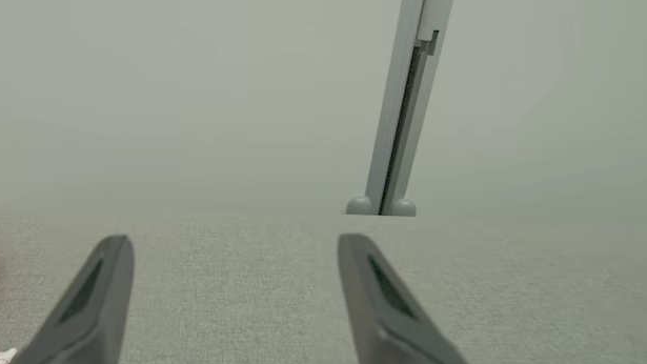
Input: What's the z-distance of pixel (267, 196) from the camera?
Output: Around 33.0in
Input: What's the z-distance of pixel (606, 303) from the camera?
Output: Around 16.0in
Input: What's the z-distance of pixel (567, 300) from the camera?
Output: Around 15.8in
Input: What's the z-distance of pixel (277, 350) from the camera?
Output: Around 12.0in
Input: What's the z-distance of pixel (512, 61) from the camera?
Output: Around 32.1in
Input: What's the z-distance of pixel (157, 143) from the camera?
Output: Around 30.3in
